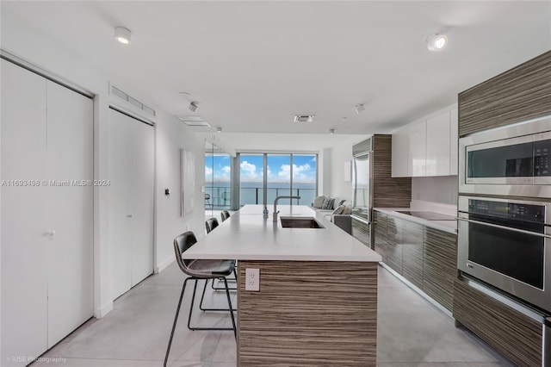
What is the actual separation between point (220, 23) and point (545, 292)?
2635 mm

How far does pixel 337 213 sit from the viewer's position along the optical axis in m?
5.61

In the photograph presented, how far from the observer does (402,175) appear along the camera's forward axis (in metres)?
4.00

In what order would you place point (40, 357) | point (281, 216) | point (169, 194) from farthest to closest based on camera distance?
point (169, 194)
point (281, 216)
point (40, 357)

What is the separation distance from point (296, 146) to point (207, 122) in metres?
4.95

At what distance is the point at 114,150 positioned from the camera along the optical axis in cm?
285

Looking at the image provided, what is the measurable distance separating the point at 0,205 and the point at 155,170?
215cm

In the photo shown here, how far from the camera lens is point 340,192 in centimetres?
816

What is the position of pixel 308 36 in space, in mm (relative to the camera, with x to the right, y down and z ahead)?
(229, -1016, 1810)

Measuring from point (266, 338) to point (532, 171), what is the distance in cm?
203

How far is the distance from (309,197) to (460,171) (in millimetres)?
8234

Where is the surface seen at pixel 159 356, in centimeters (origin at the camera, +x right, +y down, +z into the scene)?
(-89, 133, 202)

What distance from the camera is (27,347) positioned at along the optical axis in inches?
72.2

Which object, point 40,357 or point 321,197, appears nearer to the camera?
point 40,357

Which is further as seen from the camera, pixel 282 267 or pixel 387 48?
pixel 387 48

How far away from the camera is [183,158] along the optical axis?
4602mm

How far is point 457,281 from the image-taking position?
239 centimetres

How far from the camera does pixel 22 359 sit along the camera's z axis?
1802 millimetres

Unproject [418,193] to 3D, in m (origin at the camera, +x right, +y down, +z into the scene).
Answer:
(2.30, 0.16, 4.19)

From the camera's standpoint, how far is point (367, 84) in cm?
270

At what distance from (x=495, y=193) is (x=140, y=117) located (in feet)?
12.3

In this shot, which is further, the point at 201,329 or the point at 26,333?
the point at 201,329

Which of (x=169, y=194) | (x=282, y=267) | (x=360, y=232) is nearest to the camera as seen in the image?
(x=282, y=267)
